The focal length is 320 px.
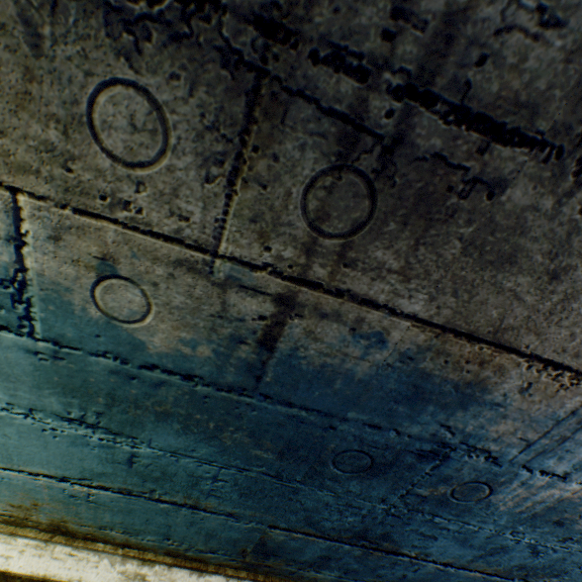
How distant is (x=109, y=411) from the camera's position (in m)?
0.82

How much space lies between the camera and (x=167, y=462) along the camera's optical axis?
94 cm

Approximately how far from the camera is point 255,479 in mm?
966

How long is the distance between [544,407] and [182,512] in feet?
3.74

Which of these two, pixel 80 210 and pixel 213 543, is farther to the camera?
pixel 213 543

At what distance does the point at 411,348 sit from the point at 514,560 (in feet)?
3.80

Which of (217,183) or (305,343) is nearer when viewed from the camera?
(217,183)

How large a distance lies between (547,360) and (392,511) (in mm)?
703

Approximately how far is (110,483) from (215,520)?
377 millimetres

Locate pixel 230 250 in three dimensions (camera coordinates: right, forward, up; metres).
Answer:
(-0.11, 0.56, 0.07)

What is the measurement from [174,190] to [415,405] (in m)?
0.69

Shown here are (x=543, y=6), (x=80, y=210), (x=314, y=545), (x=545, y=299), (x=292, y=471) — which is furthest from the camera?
(x=314, y=545)

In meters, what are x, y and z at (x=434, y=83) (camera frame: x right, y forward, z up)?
(0.19, 0.41, 0.27)

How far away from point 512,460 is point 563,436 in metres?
0.14

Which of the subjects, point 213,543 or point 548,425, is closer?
point 548,425

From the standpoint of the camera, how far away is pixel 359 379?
711mm

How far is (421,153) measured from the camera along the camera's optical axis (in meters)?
0.45

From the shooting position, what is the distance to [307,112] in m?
0.43

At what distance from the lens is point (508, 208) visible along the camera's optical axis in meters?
0.49

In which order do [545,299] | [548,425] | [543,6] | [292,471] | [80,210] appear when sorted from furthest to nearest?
[292,471] > [548,425] > [545,299] > [80,210] > [543,6]

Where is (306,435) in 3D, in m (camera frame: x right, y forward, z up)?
(0.04, 0.83, -0.37)

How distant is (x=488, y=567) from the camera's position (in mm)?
1221

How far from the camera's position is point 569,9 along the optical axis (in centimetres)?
36
